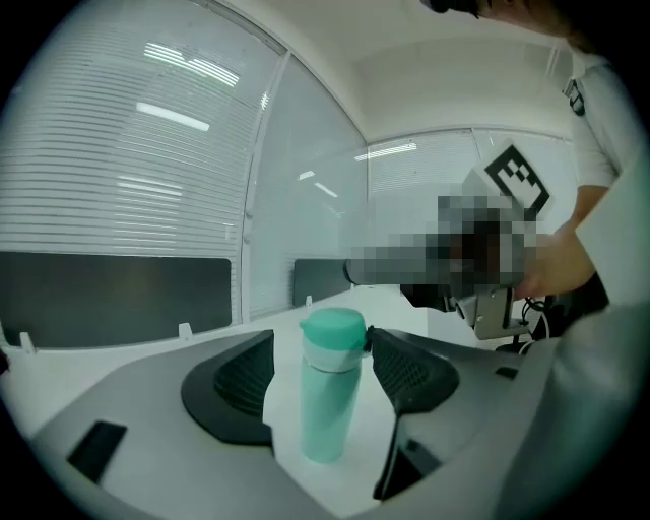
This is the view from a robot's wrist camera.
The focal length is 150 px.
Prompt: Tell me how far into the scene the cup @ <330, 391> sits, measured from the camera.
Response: 10.0 centimeters

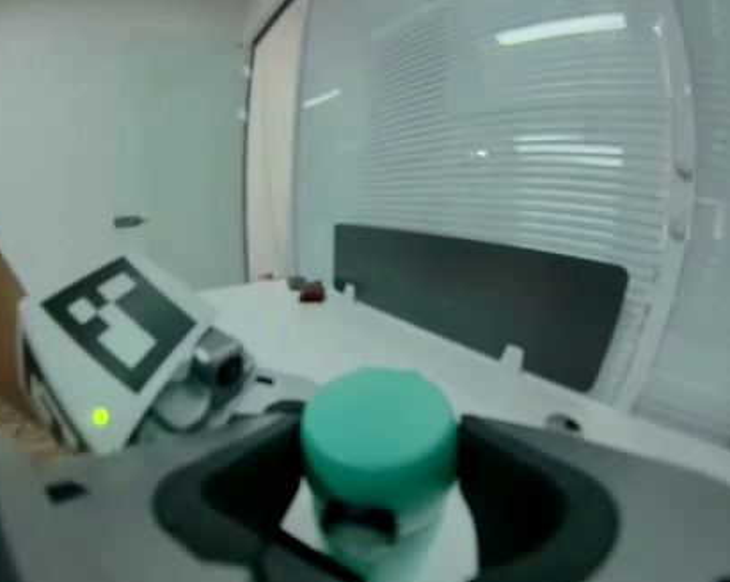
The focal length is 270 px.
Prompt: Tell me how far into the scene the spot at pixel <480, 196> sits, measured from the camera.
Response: 52.7 centimeters

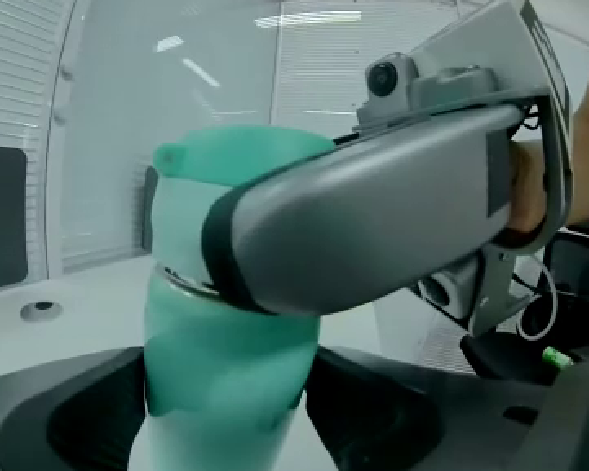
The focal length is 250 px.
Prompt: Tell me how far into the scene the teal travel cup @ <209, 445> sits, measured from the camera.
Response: 6.2 centimeters

